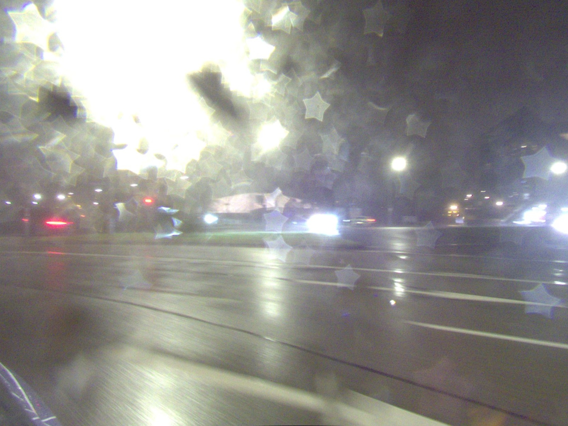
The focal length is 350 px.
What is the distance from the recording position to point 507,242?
50.9ft

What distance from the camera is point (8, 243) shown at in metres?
17.0

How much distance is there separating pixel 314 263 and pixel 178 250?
20.0 feet

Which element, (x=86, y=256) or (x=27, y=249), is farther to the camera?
(x=27, y=249)

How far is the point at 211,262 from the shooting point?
35.1 feet

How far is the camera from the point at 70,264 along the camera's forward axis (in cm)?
1051

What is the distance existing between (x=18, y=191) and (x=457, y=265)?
2333 cm

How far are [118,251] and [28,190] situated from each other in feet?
38.8

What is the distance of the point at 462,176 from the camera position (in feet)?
196

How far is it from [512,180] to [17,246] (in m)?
69.5

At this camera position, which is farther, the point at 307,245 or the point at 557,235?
the point at 557,235

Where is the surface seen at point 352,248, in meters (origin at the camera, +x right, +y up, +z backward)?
(2.69, -1.35, -13.66)

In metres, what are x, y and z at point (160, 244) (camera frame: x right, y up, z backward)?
(-5.51, -1.37, -16.18)

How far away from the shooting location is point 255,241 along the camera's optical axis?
15.3 m

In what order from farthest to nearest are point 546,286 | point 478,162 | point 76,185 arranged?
point 478,162 > point 76,185 > point 546,286

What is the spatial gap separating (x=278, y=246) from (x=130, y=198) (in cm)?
3016

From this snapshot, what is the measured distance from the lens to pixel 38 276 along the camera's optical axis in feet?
28.6

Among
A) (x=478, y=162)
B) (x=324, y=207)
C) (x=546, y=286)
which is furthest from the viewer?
(x=324, y=207)

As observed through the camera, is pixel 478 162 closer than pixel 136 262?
No

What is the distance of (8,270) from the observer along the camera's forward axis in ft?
31.2

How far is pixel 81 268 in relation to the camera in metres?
9.77

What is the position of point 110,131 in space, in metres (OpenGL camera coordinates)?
(-9.44, 4.32, -19.88)

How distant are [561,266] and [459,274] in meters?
3.21
